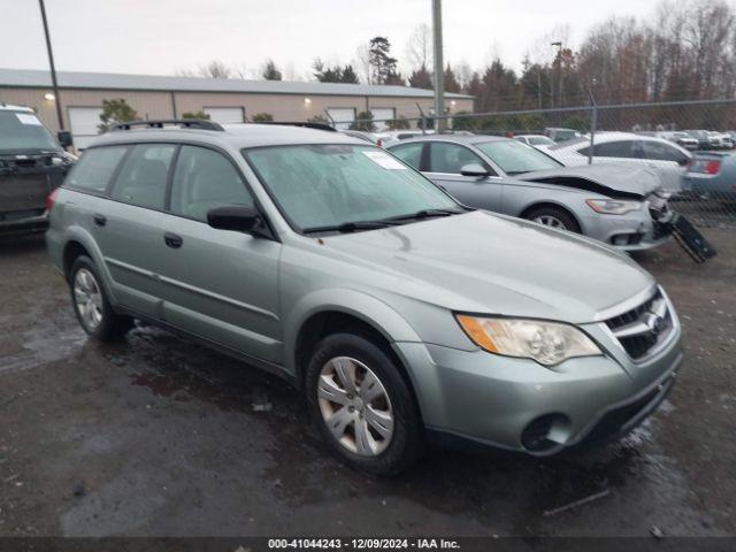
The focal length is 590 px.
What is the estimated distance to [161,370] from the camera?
4.36 m

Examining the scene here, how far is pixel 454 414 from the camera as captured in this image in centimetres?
254

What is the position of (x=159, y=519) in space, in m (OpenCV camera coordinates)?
(-0.95, 1.11, 2.70)

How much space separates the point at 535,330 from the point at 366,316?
759 mm

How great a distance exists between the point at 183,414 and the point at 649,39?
55029 mm

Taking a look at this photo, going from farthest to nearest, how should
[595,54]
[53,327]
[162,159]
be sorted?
[595,54] > [53,327] > [162,159]

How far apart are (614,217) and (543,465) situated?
13.9ft

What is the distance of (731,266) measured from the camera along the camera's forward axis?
712cm

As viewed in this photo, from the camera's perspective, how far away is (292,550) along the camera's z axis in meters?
2.51

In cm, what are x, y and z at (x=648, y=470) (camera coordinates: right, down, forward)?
(142, 99, 301)

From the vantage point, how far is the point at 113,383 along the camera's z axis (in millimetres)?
4180

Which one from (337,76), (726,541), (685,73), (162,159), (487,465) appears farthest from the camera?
(337,76)

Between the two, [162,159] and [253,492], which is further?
[162,159]

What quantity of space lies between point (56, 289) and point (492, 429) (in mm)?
5995

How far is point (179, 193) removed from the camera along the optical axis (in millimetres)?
3928

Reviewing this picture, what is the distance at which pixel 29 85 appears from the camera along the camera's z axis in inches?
1192

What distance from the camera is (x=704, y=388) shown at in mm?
3904

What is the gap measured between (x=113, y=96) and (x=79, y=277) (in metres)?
32.5

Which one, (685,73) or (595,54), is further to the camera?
(595,54)

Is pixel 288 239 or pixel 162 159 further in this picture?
pixel 162 159

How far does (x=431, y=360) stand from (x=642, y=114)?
13.0 metres

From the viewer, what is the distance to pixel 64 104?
31.8 metres

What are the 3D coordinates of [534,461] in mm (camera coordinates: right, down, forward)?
(705, 787, 2508)
